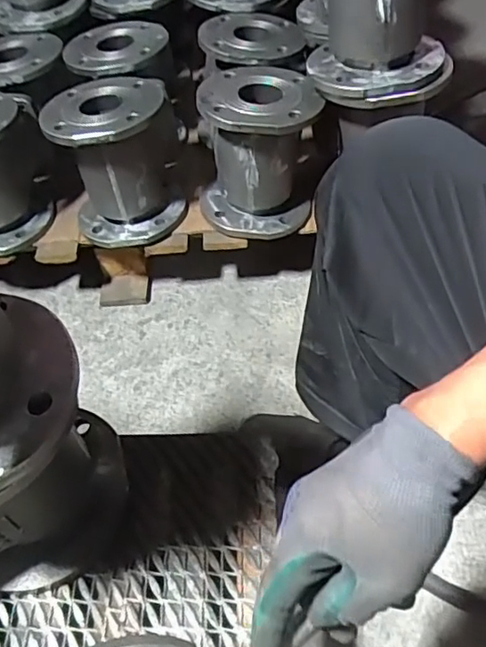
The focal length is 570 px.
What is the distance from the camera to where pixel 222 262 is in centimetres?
101.3

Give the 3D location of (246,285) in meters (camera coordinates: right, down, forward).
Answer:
(0.005, -0.069, 1.013)

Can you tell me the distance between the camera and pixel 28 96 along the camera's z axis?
0.861 metres

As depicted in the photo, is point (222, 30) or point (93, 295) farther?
point (93, 295)

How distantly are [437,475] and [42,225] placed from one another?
0.774 meters

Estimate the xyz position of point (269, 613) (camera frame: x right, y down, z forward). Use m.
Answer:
(0.015, 0.173, 0.353)

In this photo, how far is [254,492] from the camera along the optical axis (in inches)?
22.69

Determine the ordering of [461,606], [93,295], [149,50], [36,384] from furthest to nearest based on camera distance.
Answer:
[93,295]
[149,50]
[461,606]
[36,384]

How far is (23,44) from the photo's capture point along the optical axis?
905mm

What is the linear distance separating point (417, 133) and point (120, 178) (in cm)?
49.3

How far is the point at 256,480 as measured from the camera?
0.583 m

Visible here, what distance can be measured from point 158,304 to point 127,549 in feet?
1.662

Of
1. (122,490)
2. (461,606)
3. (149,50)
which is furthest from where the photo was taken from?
(149,50)

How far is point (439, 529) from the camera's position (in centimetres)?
31.9

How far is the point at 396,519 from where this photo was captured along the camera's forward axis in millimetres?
320

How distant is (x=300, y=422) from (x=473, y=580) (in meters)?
0.277

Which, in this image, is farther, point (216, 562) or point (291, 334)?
point (291, 334)

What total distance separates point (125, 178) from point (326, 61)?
331mm

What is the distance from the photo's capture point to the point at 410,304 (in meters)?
0.447

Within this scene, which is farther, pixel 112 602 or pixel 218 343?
pixel 218 343

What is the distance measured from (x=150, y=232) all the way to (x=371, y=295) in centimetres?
50.3

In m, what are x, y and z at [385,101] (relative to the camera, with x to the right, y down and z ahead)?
(0.187, -0.291, 0.728)

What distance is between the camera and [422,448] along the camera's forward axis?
32.9 cm
